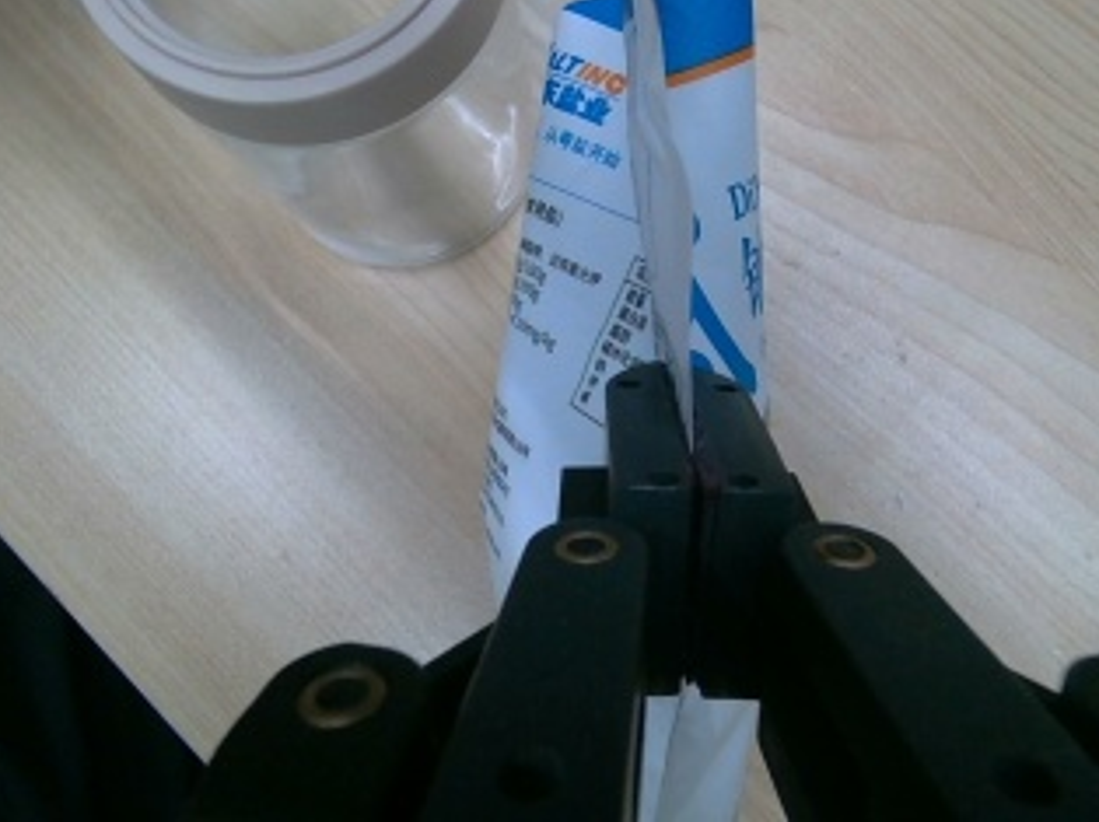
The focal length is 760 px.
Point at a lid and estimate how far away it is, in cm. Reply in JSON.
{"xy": [323, 96], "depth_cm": 13.4}
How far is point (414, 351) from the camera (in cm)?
22.0
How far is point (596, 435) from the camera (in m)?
0.13
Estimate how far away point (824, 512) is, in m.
0.21
